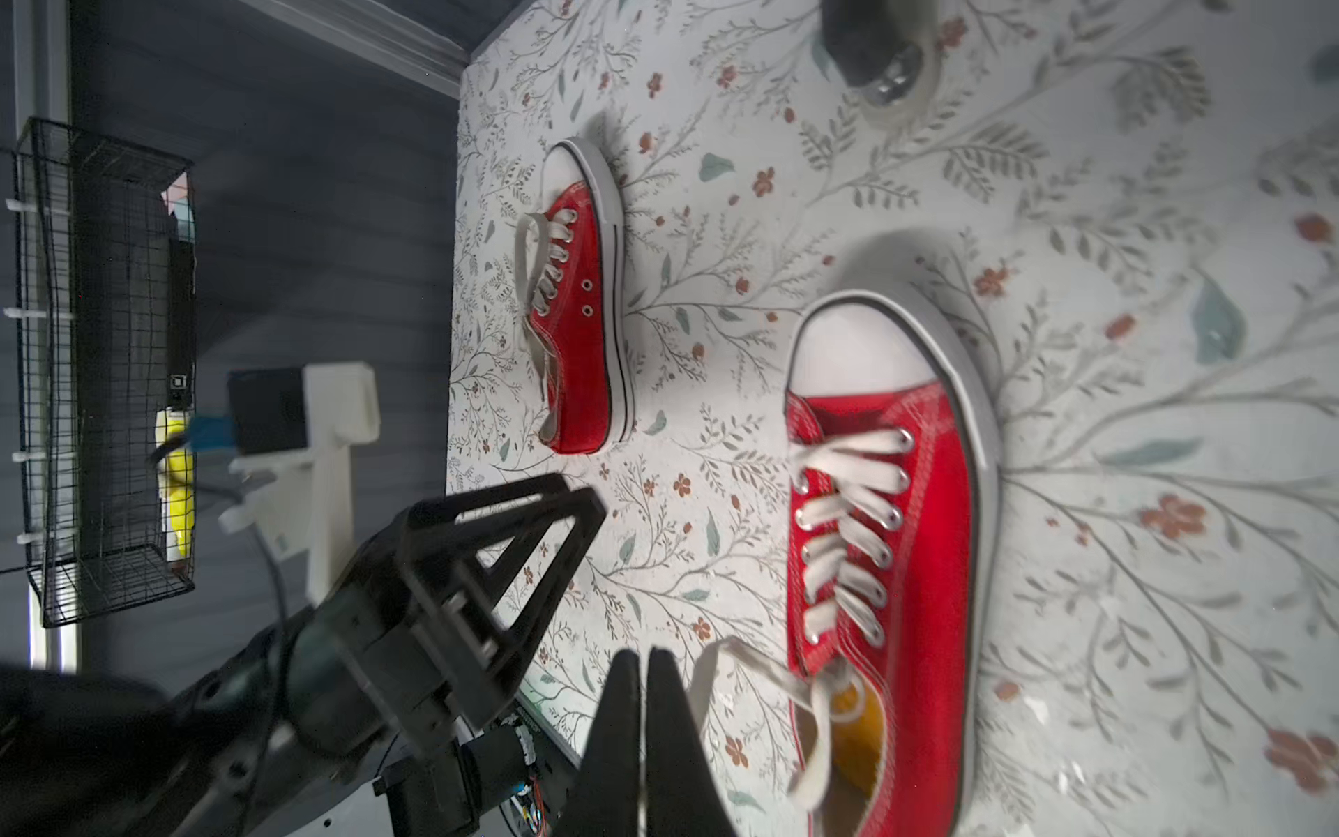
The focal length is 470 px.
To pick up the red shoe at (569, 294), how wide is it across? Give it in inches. 3.2 inches
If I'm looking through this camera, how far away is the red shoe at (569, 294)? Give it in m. 0.362 metres
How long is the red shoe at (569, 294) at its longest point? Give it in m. 0.239 metres
